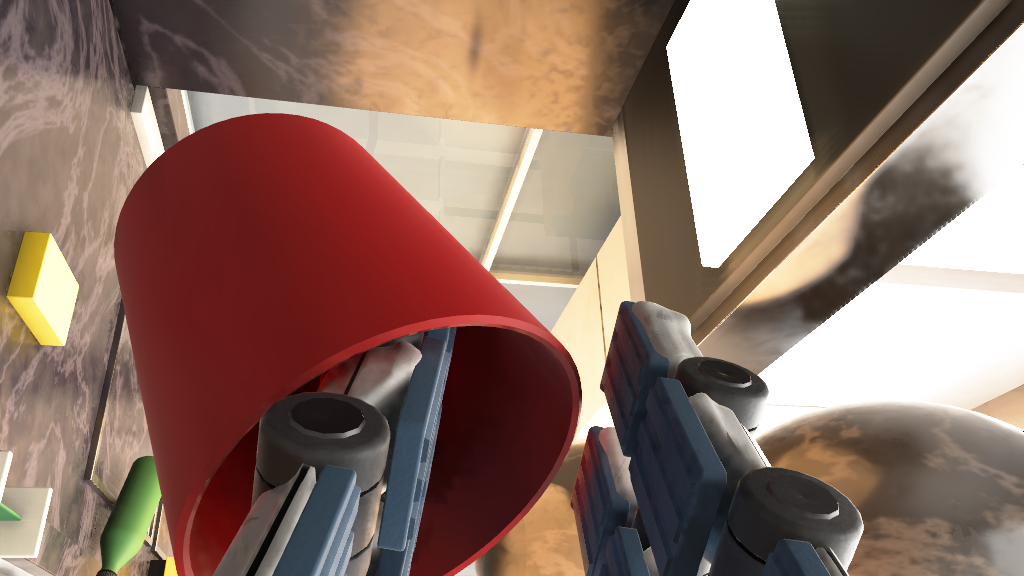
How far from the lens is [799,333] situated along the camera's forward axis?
955mm

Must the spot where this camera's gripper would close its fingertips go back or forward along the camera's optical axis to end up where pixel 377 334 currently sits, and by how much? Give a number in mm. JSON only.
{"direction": "back", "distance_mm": 34}

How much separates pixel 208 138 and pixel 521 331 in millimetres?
79

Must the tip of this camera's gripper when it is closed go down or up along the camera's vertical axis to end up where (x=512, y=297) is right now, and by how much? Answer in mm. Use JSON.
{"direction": "up", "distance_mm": 26}

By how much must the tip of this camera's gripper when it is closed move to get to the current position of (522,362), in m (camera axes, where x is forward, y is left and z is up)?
(0.013, 0.000, 0.013)

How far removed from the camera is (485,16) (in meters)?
1.323

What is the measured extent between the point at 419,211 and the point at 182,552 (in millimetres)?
71

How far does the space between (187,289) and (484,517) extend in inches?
2.89

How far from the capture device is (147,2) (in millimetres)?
1274

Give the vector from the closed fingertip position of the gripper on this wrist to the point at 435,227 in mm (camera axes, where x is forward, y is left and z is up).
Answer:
(3, 16, 39)

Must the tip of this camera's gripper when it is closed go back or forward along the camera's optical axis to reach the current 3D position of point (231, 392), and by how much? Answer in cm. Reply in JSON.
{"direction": "back", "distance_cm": 3.3}

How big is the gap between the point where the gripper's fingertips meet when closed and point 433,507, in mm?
34

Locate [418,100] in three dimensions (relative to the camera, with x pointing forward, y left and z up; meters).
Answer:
(1.497, 0.171, 0.343)

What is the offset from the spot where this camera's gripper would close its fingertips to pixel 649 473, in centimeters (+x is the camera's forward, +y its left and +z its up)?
(-2.6, -1.8, 0.1)

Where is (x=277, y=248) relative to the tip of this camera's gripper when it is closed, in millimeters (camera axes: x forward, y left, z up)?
(-16, 39, 34)

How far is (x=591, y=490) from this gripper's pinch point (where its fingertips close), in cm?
2.1

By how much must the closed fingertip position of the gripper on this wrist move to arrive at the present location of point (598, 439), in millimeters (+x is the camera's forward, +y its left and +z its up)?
(16, -15, -2)

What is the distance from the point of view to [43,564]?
3.727 feet

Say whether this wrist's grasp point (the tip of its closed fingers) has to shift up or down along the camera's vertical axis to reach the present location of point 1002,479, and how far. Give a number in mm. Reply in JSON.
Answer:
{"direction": "down", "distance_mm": 166}

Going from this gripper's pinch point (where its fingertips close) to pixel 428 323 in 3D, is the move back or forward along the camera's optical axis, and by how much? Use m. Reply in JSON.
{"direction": "back", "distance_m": 0.031}
